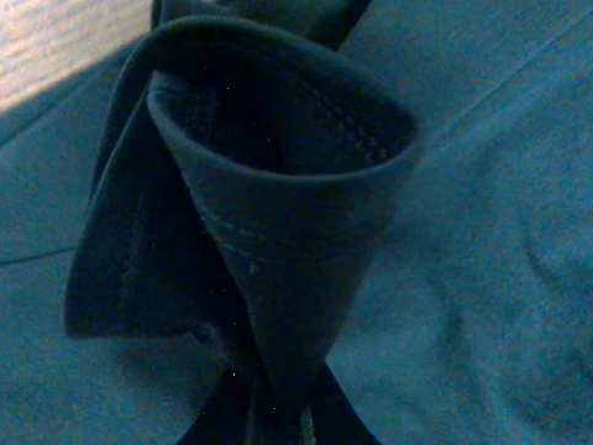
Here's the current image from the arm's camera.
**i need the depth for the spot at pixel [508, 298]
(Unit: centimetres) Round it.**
about 14 cm

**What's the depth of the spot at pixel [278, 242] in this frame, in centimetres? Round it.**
about 6 cm

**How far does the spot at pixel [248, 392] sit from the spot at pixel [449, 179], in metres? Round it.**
about 0.10 m

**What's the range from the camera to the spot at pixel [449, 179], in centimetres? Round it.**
about 14 cm

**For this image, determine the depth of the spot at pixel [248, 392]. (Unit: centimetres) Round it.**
about 7 cm

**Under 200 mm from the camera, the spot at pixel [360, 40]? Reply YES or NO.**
YES

